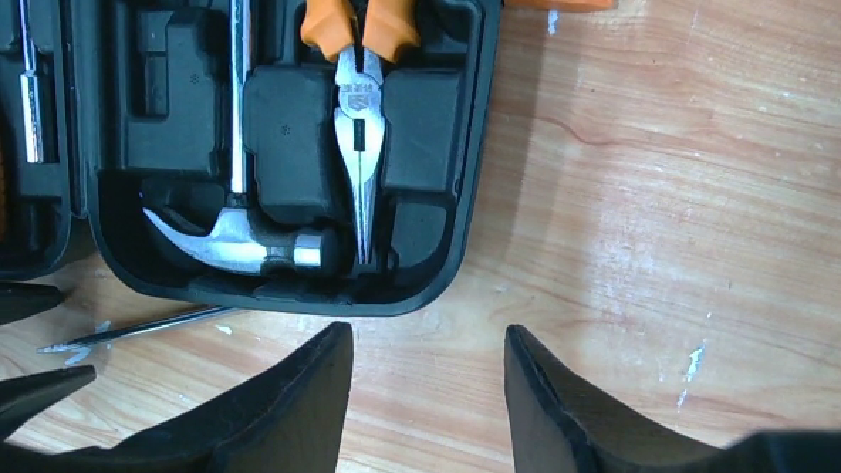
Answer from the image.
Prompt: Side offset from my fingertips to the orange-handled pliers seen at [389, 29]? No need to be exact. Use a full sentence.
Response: The left/right gap between the gripper fingers and the orange-handled pliers seen at [389, 29] measures 13mm left.

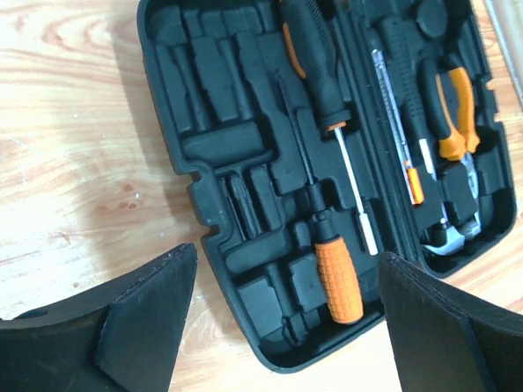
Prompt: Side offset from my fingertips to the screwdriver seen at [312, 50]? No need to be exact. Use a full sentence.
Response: The left/right gap between the gripper fingers and the screwdriver seen at [312, 50] measures 14mm right.

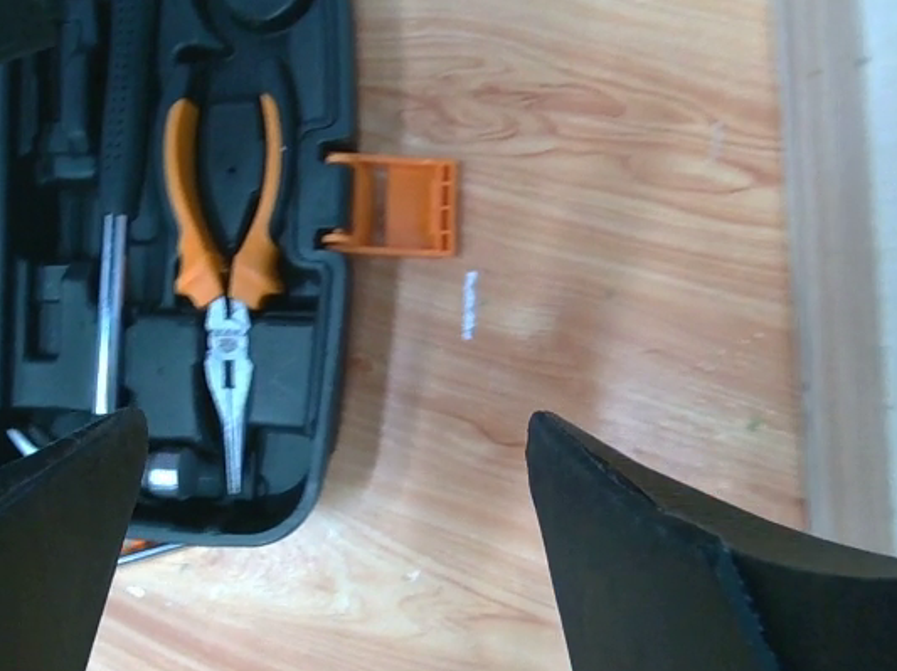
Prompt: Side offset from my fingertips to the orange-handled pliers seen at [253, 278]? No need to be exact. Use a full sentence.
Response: The left/right gap between the gripper fingers and the orange-handled pliers seen at [253, 278] measures 34mm left.

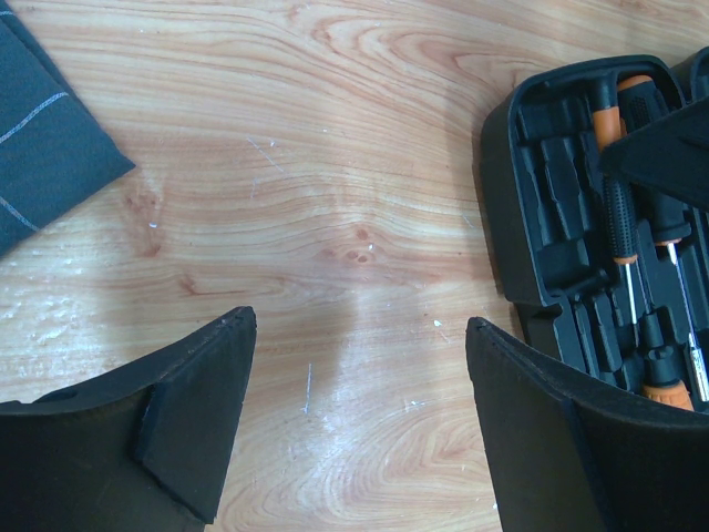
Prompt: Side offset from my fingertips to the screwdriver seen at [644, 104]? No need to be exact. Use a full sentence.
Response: The left/right gap between the gripper fingers and the screwdriver seen at [644, 104] measures 155mm right.

